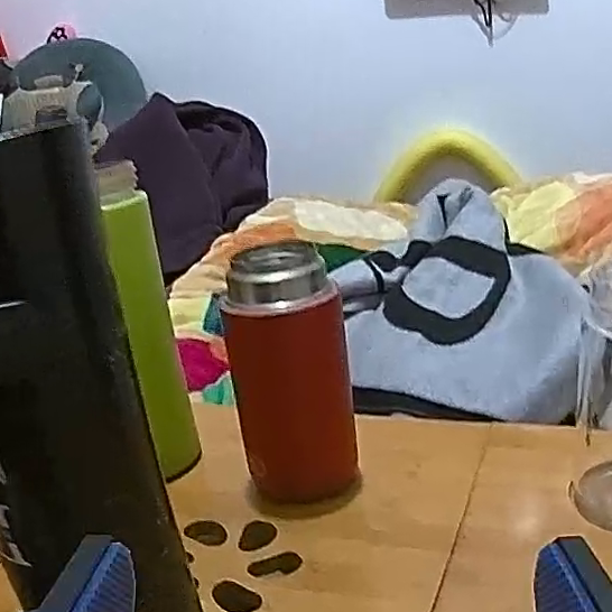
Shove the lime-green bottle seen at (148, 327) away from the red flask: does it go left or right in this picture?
Left.
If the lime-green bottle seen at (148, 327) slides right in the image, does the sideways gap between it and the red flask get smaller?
Yes.
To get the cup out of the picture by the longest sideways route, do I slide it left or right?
Right.
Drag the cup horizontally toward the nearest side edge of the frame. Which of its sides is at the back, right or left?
Right.
